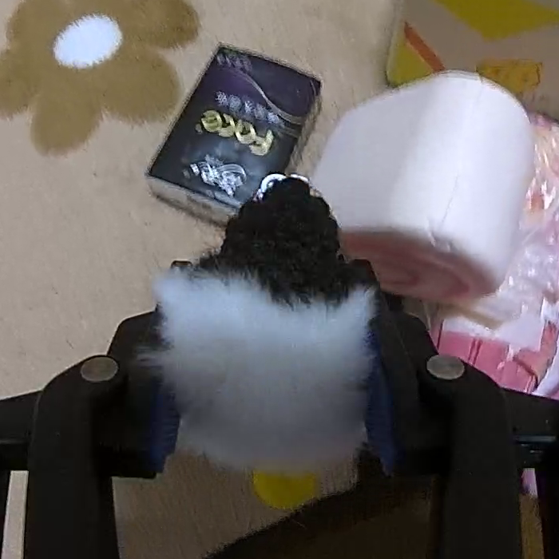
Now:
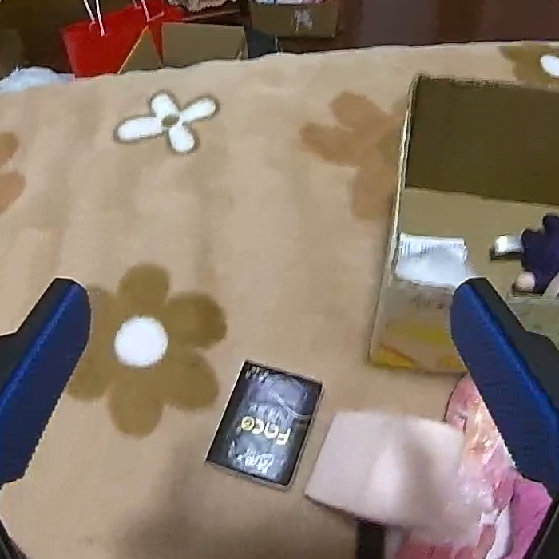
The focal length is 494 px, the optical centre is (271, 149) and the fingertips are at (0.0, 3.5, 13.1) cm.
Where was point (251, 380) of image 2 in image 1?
[223, 66]
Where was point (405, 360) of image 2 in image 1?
[435, 68]
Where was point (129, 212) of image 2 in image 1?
out of view
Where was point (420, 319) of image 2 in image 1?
out of view
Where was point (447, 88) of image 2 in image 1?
out of view
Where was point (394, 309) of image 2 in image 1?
out of view
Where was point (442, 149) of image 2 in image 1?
out of view
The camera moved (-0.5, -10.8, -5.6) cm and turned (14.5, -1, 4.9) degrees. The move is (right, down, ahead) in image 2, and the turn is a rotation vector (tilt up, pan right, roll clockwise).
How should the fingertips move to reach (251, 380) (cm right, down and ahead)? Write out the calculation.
In image 1: (223, 66)
Lens distortion: too large to triangulate
Depth by eye ~ 24.6 cm
Right of the camera ~ -1.1 cm
Down from the camera ~ 12.5 cm
Offset = (right, down, depth) - fingertips = (-1.1, 12.5, 24.6) - (0.0, 3.5, 13.1) = (-1.1, 9.0, 11.5) cm
Between the fingers? no
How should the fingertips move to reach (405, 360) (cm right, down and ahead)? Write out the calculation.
In image 1: (435, 68)
Lens distortion: too large to triangulate
Depth by eye ~ 25.3 cm
Right of the camera ~ 7.5 cm
Down from the camera ~ 11.9 cm
Offset = (right, down, depth) - fingertips = (7.5, 11.9, 25.3) - (0.0, 3.5, 13.1) = (7.5, 8.4, 12.2) cm
Between the fingers? no
